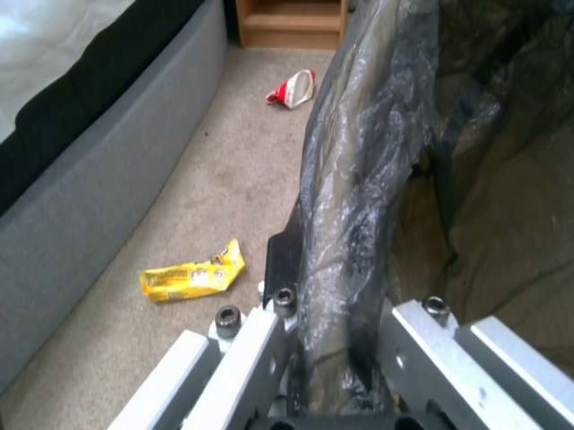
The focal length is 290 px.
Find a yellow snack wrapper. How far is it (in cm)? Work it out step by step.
Pixel: (192, 276)
Edge pixels: (144, 294), (243, 259)
Span in pixels = √((243 - 144)² + (294 - 259)²) = 105 px
True span ≈ 19.0 cm
Depth = focal length × true span / span in pixels = 290 × 19.0 / 105 = 52.5 cm
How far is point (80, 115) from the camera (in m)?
0.544
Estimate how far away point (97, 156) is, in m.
0.551
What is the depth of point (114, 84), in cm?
60.8
